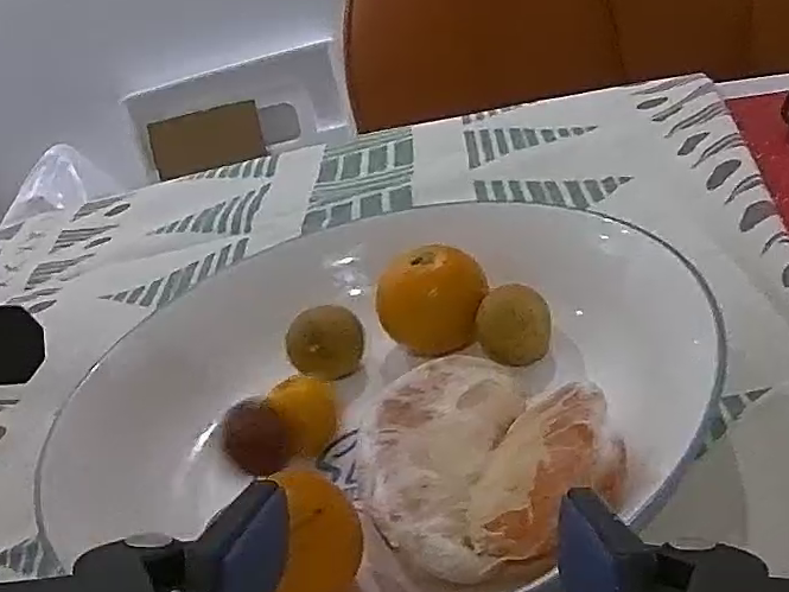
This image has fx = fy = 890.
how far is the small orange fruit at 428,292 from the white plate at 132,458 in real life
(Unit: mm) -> 112 millimeters
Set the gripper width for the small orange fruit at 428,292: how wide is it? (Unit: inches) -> 1.4 inches
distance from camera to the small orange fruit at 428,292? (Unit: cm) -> 29.7 centimeters
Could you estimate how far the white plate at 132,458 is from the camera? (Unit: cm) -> 27.1 centimeters
